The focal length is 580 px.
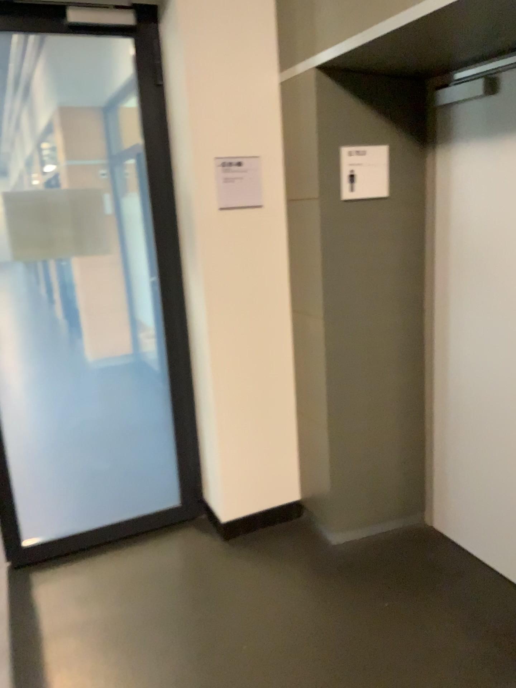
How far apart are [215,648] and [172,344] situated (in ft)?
4.44

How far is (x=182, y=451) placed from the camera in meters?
2.95

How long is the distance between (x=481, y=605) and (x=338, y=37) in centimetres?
219

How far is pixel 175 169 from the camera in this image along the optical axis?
268 cm

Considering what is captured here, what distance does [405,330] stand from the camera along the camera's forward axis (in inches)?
103

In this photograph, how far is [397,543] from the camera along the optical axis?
107 inches

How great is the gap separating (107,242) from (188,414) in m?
0.93

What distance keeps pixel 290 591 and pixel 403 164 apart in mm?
1862

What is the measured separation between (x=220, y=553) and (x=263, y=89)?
212 centimetres

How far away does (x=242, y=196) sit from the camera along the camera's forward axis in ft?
8.41

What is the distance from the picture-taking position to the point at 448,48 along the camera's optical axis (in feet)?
6.51

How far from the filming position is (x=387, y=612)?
2.25 m

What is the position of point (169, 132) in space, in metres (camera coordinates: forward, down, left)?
(2.64, -0.94, 0.40)

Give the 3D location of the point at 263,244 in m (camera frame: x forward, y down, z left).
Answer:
(2.65, -0.42, -0.03)

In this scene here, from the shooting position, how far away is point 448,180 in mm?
2391

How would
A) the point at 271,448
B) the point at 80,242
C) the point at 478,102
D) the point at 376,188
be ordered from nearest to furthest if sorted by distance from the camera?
the point at 478,102
the point at 376,188
the point at 80,242
the point at 271,448

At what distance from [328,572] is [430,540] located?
0.55 m

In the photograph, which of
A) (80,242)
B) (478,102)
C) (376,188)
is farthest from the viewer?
(80,242)

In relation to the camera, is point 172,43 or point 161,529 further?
point 161,529

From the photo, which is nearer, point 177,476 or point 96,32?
point 96,32

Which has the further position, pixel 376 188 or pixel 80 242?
pixel 80 242

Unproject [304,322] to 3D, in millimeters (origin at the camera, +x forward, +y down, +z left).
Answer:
(2764, -67, -224)

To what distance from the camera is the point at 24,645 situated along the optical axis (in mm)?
2203
